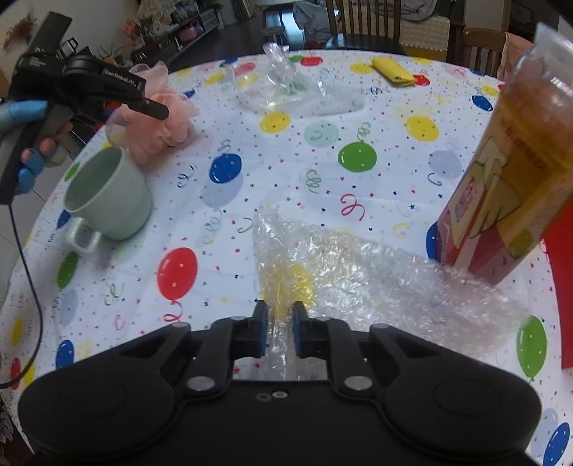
In this image, the depth of point (186, 213) is roughly 256 millimeters.
The photo places point (430, 289) at a depth of 164 millimeters.
Ranking point (321, 175) and point (471, 345) by depth, the farther comes out as point (321, 175).
The distance from point (150, 77) to point (321, 175) is 235 millimeters.
Of point (260, 113) and point (168, 49), the more distant from the viewpoint is point (168, 49).
Point (150, 77) sits 244 millimeters from the camera.
As the crow flies, point (168, 49) to point (471, 345) is 3428 millimeters.
